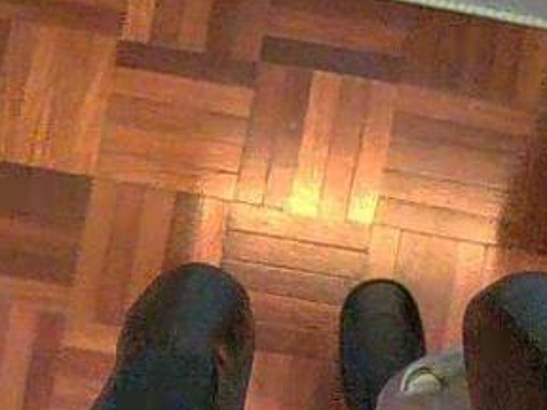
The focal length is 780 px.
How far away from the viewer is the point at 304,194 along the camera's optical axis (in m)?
0.66

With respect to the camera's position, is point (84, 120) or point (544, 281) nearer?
point (544, 281)

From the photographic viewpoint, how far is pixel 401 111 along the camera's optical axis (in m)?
0.66

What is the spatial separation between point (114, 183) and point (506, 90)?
343 millimetres

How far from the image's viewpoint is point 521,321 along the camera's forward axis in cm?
8.5

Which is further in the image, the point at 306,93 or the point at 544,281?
the point at 306,93

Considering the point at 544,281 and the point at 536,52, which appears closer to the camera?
the point at 544,281

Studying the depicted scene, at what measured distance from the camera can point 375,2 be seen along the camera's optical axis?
0.67 meters

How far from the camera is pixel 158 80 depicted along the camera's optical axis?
67.8 centimetres

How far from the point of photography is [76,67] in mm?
685

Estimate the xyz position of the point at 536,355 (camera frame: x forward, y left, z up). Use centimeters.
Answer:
(8.0, -2.8, -1.6)

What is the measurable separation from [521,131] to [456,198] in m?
0.08

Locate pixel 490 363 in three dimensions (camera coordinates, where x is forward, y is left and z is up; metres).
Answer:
(0.095, -0.028, -0.020)

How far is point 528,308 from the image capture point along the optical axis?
87 mm

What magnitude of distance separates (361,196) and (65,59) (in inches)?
11.12

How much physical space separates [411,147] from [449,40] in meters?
0.10

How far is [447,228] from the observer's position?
0.65 meters

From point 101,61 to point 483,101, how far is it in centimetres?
32.9

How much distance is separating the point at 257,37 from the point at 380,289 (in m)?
0.24

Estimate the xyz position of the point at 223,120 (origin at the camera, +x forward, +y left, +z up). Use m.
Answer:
(0.670, 0.042, 0.071)

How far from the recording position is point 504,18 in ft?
2.16
